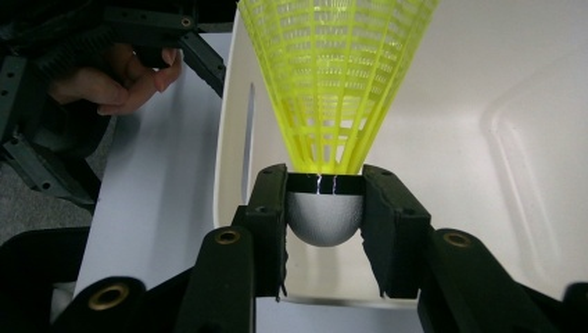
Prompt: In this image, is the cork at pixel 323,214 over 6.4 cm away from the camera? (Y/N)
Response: Y.

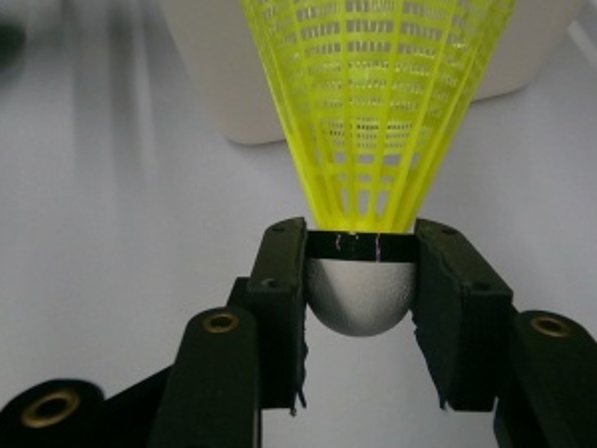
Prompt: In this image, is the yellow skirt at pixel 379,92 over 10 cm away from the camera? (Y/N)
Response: N.

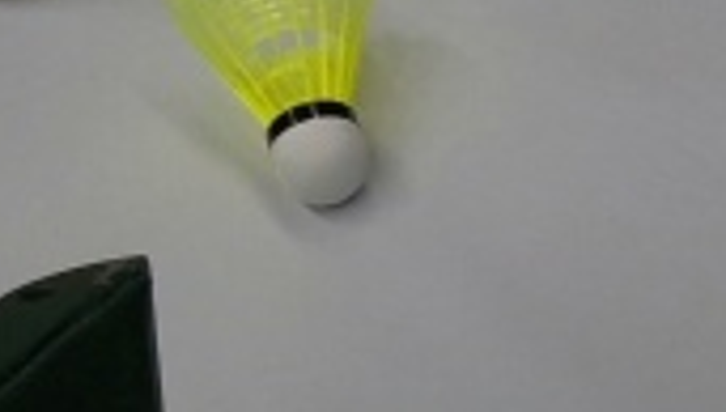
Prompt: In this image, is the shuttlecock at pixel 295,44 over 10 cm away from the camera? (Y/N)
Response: Y.

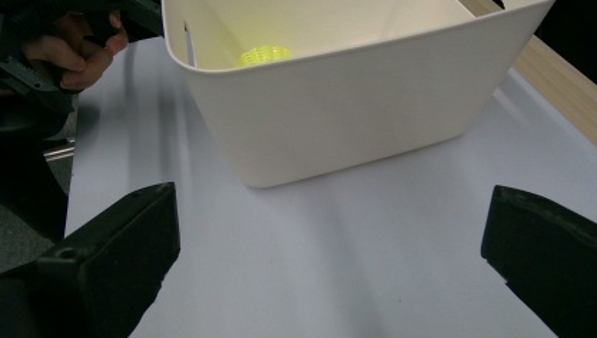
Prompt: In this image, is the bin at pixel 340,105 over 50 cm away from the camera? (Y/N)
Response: N.

